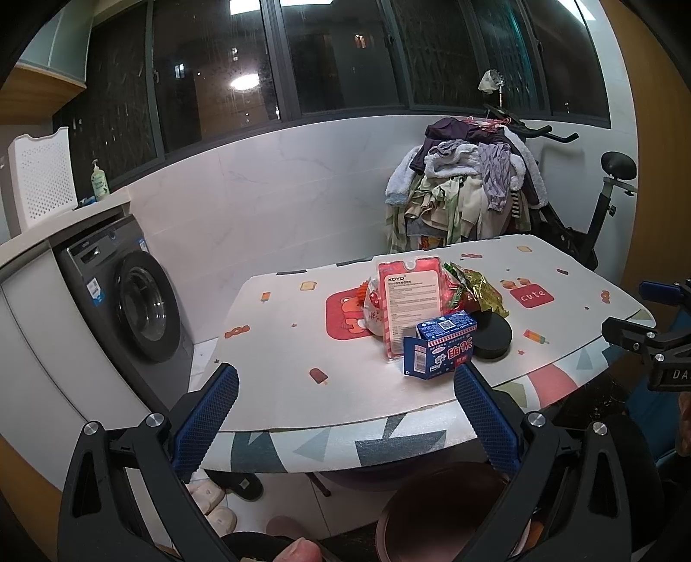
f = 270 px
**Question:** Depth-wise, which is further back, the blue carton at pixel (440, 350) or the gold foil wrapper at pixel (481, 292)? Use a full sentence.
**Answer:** Comparing how far the blue carton at pixel (440, 350) and the gold foil wrapper at pixel (481, 292) are from the camera, the farther is the gold foil wrapper.

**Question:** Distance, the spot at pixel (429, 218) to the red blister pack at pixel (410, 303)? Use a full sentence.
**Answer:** A string stretched from the spot at pixel (429, 218) to the red blister pack at pixel (410, 303) would measure 0.778 metres.

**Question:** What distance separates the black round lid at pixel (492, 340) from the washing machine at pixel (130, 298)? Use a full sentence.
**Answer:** Measured point to point, the black round lid at pixel (492, 340) and the washing machine at pixel (130, 298) are 1.303 metres apart.

